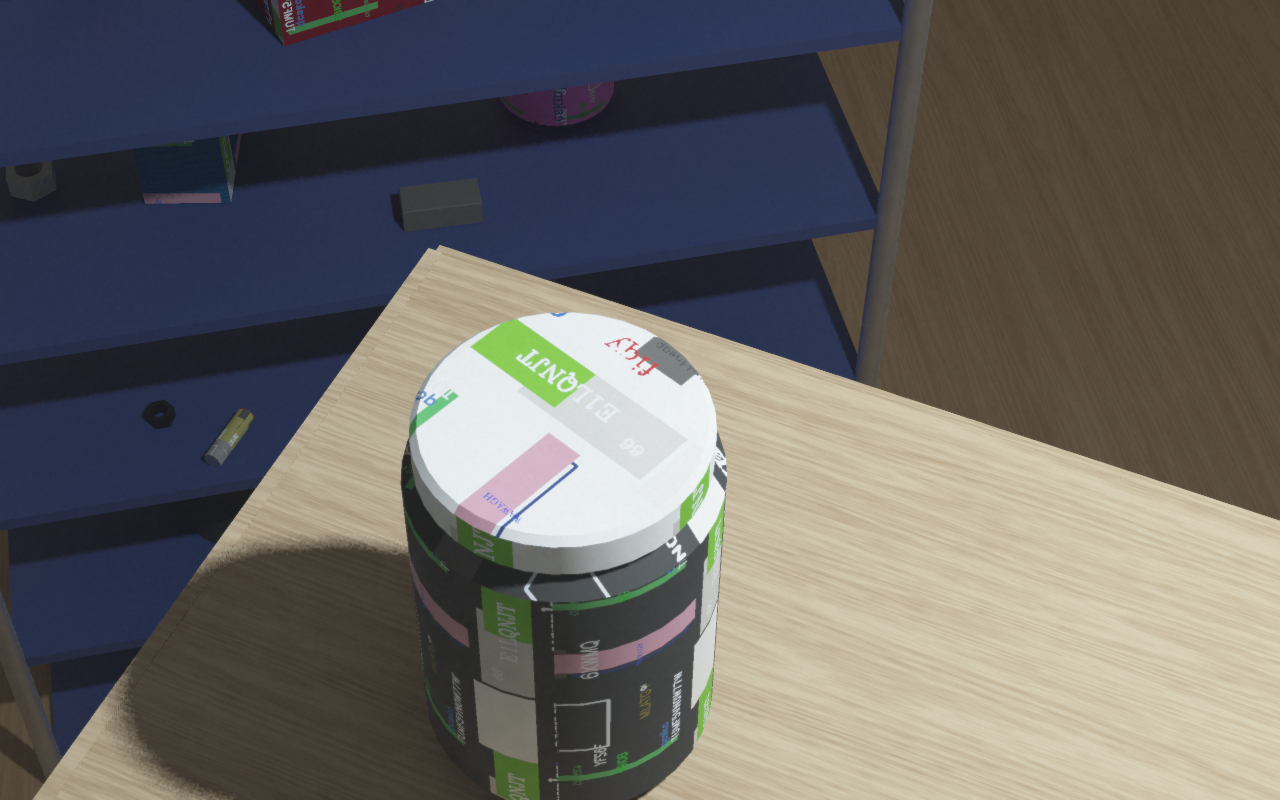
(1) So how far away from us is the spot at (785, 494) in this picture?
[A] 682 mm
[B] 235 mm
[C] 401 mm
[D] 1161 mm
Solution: [A]
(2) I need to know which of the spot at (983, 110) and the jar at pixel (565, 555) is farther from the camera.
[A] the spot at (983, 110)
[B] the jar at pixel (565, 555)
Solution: [A]
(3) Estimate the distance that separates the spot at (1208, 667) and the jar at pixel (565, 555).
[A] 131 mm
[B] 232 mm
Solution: [B]
